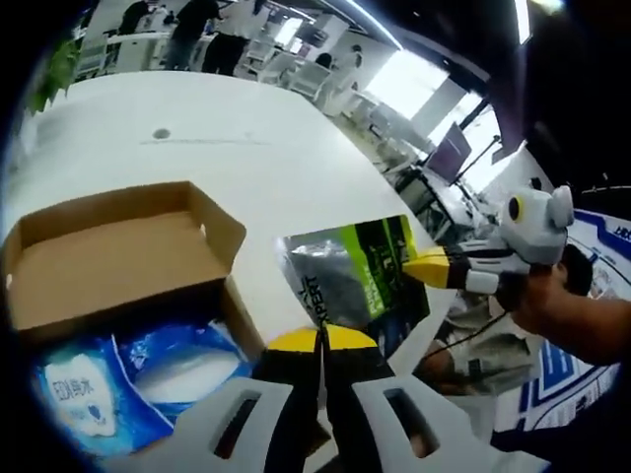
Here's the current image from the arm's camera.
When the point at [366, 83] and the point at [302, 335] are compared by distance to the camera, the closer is the point at [302, 335].
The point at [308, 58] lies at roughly 2.6 meters from the camera.
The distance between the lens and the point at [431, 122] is 3.7 meters.
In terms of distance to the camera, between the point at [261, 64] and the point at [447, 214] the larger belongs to the point at [261, 64].
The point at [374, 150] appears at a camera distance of 3.6 meters.
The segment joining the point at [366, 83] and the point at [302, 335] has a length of 5.4 meters.
